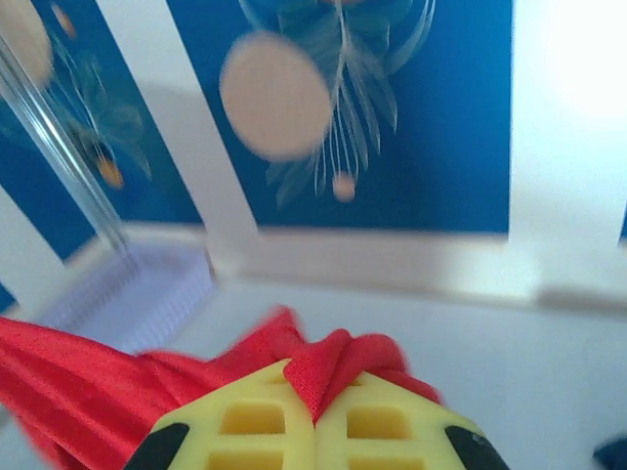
point (411,41) distance from lens: 44.8 cm
depth at point (327,15): 46.5 cm
further back: point (465,259) or point (365,51): point (465,259)
point (365,51) to point (286,29) dist: 10.3 cm
Euclidean distance point (465,259) to point (327,15): 38.8 cm
